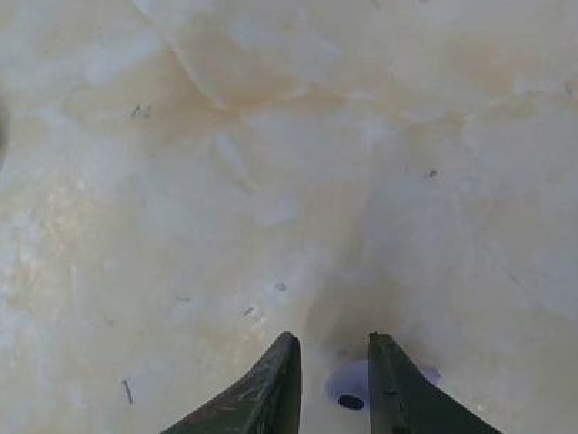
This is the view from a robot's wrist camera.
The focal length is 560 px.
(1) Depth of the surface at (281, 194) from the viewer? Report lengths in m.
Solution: Approx. 0.166 m
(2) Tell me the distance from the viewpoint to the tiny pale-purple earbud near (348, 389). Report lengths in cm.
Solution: Approx. 15.8 cm
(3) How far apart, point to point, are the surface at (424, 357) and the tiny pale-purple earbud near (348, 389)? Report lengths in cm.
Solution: Approx. 2.4 cm
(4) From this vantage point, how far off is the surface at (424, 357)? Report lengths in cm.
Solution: Approx. 15.7 cm
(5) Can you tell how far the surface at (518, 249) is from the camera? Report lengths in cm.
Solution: Approx. 15.5 cm
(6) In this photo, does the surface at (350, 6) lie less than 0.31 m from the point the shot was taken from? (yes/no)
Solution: Yes
